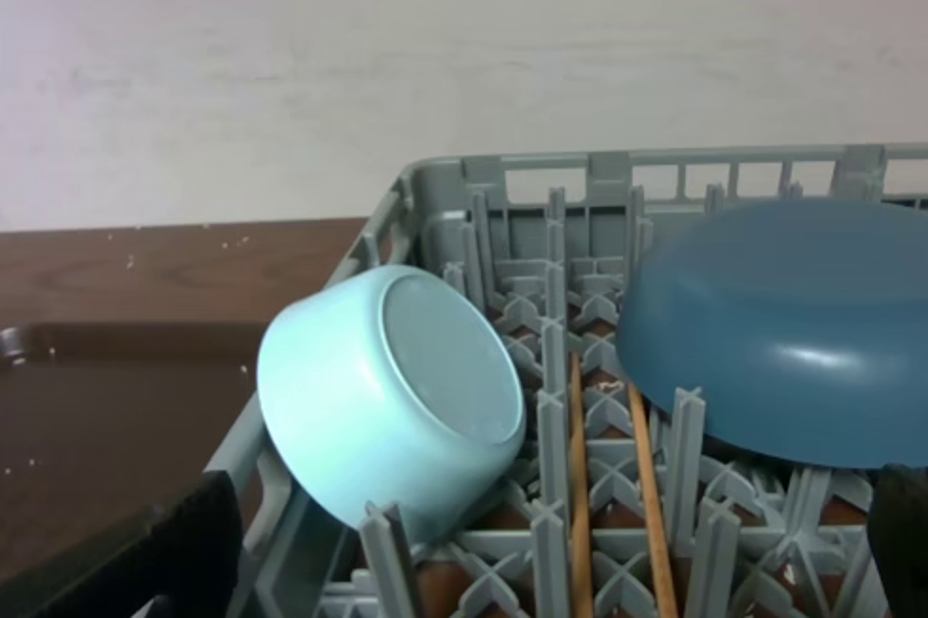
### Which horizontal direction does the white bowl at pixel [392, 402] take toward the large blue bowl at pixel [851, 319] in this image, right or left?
right

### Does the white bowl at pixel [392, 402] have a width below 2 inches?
no

